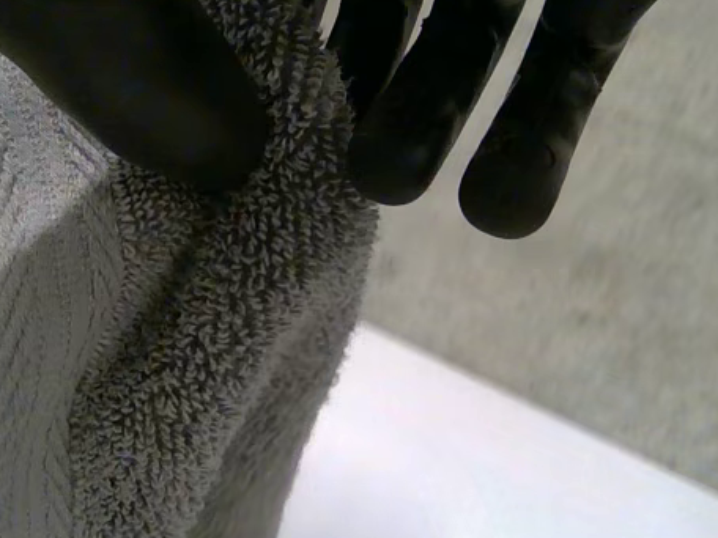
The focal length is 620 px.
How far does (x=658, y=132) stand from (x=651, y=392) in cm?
25.2

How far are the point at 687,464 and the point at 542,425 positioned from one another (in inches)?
5.71

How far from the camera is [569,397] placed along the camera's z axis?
25.90 inches

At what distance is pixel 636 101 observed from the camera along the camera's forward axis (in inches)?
23.25

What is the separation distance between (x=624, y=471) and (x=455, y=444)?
7.24 inches

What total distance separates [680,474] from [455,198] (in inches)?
13.77

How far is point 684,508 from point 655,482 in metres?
0.03

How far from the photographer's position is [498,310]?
2.167 ft

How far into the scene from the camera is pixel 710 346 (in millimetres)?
616

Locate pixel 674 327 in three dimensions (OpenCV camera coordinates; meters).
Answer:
(0.302, 0.056, 0.621)

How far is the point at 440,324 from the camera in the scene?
26.71 inches

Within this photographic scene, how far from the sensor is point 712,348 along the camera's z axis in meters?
0.62

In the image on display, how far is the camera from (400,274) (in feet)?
2.23

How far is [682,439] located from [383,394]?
0.995 feet

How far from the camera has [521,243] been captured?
0.64 meters

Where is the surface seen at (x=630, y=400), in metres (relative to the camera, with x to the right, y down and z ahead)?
(0.269, 0.130, 0.643)

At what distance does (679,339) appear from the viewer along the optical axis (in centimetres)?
62.1

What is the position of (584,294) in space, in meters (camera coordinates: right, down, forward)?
(0.223, 0.025, 0.636)
